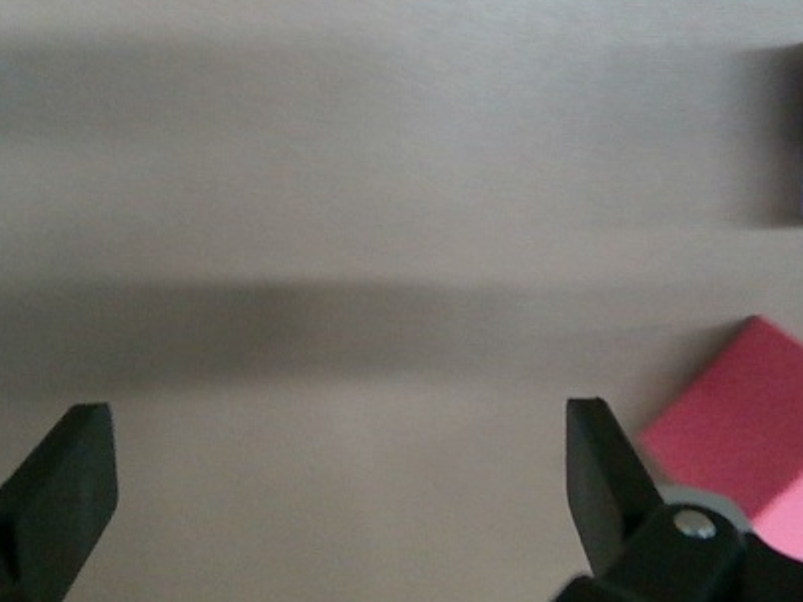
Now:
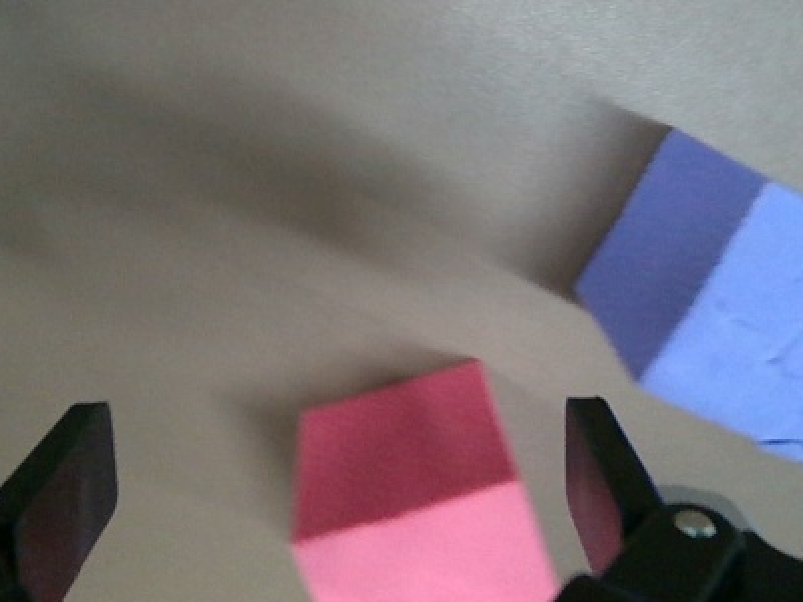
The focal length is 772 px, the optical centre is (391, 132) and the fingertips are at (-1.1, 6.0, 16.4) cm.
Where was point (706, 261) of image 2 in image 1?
out of view
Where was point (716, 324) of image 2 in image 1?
out of view
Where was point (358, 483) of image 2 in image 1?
[742, 468]
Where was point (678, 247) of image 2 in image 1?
out of view
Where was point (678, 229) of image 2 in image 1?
out of view
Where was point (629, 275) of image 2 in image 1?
out of view
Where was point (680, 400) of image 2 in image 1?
out of view
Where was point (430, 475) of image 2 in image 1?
[800, 429]
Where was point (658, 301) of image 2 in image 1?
out of view
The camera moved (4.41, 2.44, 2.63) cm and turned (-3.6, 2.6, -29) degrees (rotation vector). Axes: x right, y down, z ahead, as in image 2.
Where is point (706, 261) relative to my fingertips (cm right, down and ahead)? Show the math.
In image 1: out of view, so can't triangulate
Depth by eye ≈ 18.3 cm
Right of the camera = (x - centre x) × depth / focal length = (706 - 391) × 18.3 / 772 = 7.5 cm
Down from the camera = (y - centre y) × depth / focal length = (261 - 132) × 18.3 / 772 = 3.1 cm
From the fingertips = (right, down, depth) - fingertips = (7.5, 3.1, 18.3) - (-1.1, 6.0, 16.4) = (8.6, -2.9, 1.9) cm
Would closing now pinch that exact spot? no
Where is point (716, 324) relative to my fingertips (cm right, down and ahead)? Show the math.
In image 1: out of view, so can't triangulate
Depth by eye ≈ 18.1 cm
Right of the camera = (x - centre x) × depth / focal length = (716 - 391) × 18.1 / 772 = 7.6 cm
Down from the camera = (y - centre y) × depth / focal length = (324 - 132) × 18.1 / 772 = 4.5 cm
From the fingertips = (right, down, depth) - fingertips = (7.6, 4.5, 18.1) - (-1.1, 6.0, 16.4) = (8.7, -1.5, 1.7) cm
Would closing now pinch that exact spot? no
